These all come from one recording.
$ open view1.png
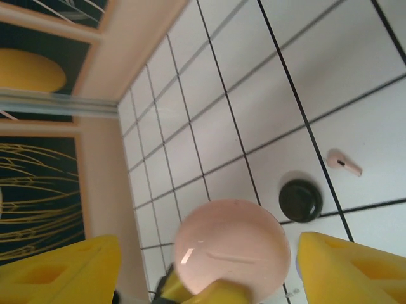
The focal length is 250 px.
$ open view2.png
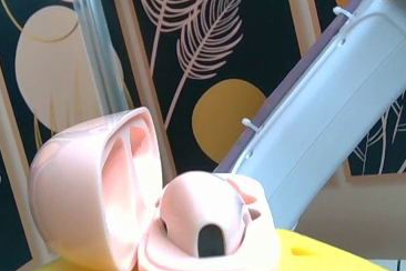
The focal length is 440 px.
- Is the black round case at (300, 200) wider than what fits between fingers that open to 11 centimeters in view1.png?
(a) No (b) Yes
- a
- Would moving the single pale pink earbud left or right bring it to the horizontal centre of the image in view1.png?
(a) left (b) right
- a
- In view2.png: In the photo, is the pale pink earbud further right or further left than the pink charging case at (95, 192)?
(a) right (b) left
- a
